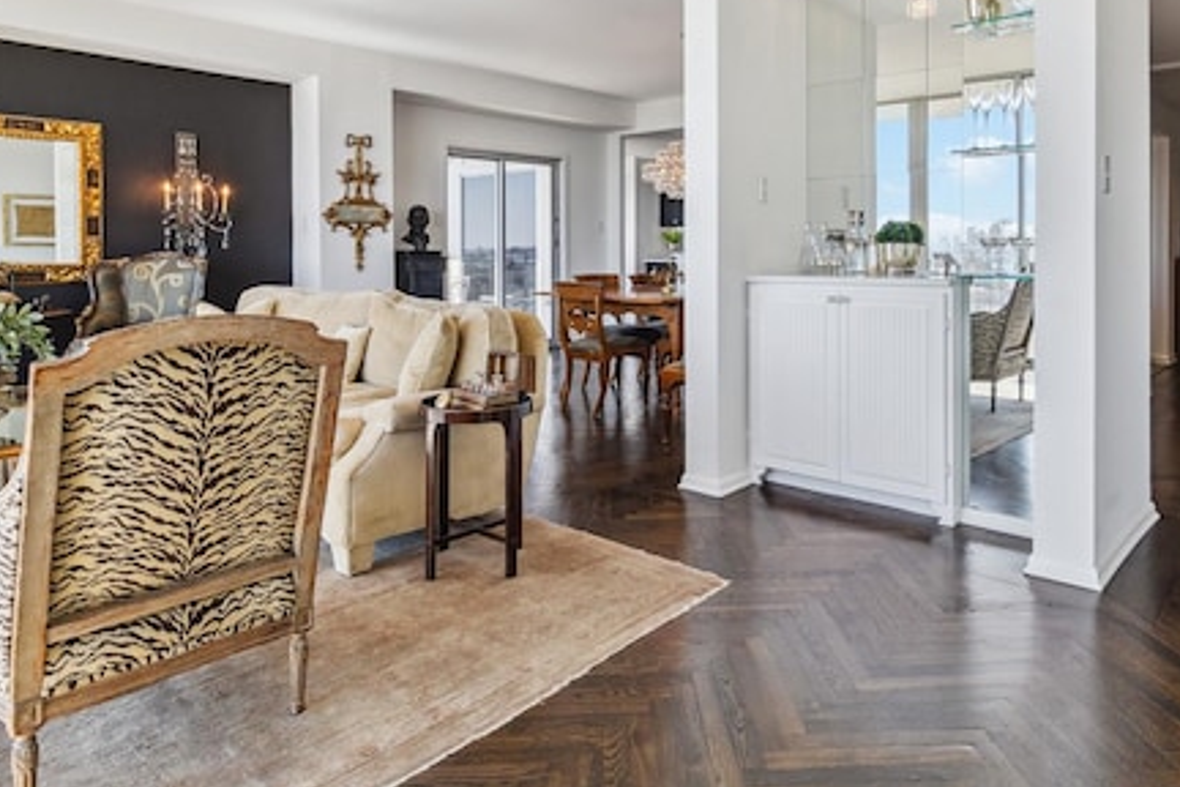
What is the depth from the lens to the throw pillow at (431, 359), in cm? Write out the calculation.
Opposite edges: (446, 313), (416, 395)
Actual span parallel to the image plane ≈ 34.0 cm
Span in the image = √((446 − 416)² + (395 − 313)²) = 87 px
Focal length ≈ 870 px
Distance = focal length × actual span ÷ span in the image = 870 × 34.0 ÷ 87 = 340.0 cm
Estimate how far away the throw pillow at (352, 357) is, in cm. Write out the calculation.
Opposite edges: (337, 327), (357, 380)
Actual span parallel to the image plane ≈ 27.6 cm
Span in the image = √((357 − 337)² + (380 − 327)²) = 57 px
Distance = focal length × actual span ÷ span in the image = 870 × 27.6 ÷ 57 = 421.3 cm
